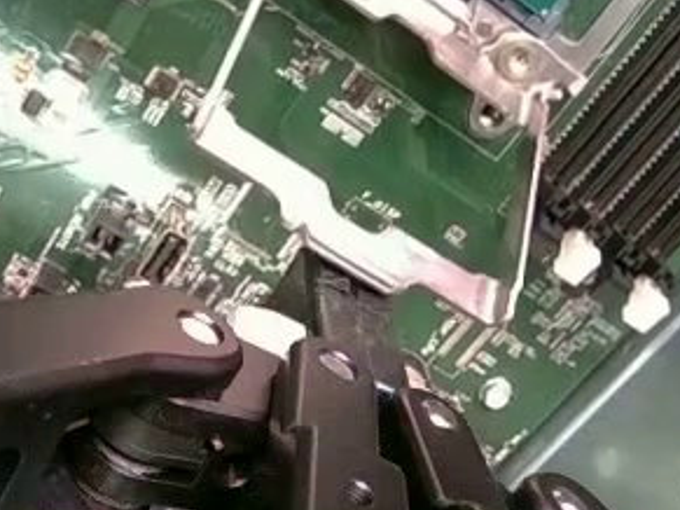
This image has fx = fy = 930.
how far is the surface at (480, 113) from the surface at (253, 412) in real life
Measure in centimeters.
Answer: 10.8
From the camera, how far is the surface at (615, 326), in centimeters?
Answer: 22.6
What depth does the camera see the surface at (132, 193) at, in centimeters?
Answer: 20.1
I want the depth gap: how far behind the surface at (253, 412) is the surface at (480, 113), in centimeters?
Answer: 8.7
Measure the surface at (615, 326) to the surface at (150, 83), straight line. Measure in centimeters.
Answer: 12.2
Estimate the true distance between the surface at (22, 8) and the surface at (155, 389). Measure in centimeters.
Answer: 11.0
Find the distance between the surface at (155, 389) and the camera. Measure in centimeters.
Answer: 10.4
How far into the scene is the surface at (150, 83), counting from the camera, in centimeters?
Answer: 19.2
